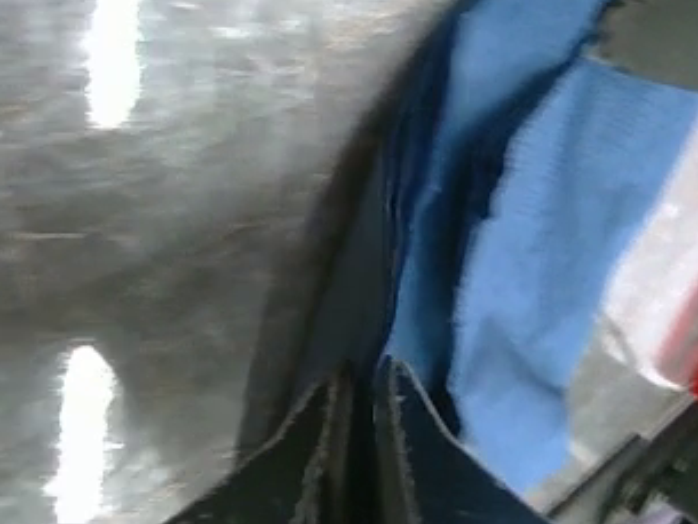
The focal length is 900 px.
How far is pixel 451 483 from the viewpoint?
0.304 feet

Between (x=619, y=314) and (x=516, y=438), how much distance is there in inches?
4.56

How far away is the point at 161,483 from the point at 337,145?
0.065 m

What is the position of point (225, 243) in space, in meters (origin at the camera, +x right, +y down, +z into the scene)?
(-0.018, -0.003, 0.132)

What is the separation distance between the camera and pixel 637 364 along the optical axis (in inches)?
15.39

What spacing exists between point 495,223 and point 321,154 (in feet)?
0.163

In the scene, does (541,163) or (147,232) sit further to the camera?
(541,163)

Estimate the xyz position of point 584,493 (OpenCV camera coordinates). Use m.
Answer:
(0.121, 0.119, 0.456)

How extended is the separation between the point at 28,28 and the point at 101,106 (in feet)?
0.045

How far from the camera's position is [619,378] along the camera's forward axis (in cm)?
37.6

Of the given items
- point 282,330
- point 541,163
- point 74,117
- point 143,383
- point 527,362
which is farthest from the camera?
point 527,362

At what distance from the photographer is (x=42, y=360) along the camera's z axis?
0.116 meters

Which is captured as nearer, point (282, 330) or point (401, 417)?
point (401, 417)

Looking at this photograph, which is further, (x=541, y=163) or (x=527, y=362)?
(x=527, y=362)

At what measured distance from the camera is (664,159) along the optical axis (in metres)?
0.231

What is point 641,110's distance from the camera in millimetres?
206

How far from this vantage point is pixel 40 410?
0.121m

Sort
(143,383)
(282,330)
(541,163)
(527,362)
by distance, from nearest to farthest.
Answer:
(143,383) < (282,330) < (541,163) < (527,362)

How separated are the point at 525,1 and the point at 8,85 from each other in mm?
93

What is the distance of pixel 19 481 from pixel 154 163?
0.050 meters

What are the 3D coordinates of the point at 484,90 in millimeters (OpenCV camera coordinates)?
(24, -30, 157)

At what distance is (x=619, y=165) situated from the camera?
212 mm

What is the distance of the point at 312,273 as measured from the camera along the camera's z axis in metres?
0.153
